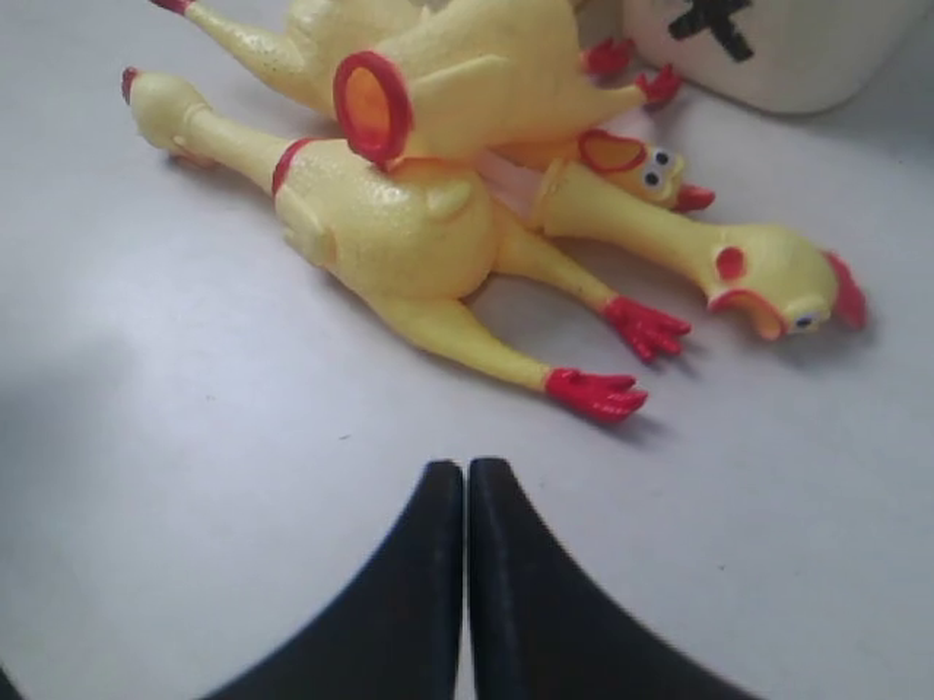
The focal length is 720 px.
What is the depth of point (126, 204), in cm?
46.2
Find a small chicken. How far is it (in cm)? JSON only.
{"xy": [413, 239], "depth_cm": 32.8}
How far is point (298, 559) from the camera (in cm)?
32.3
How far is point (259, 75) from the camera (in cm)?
44.9
